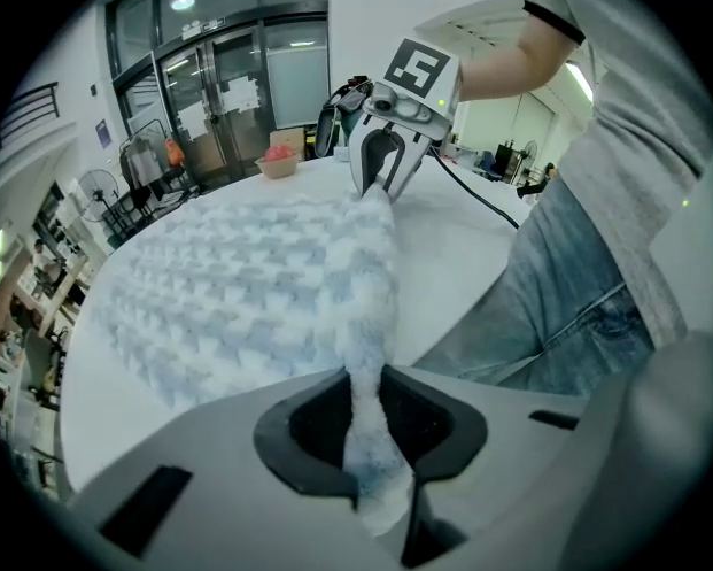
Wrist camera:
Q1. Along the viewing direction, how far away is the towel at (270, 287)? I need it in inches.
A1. I'd say 6.5 inches.

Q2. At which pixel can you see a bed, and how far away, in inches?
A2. I don't see the bed anywhere in the frame.

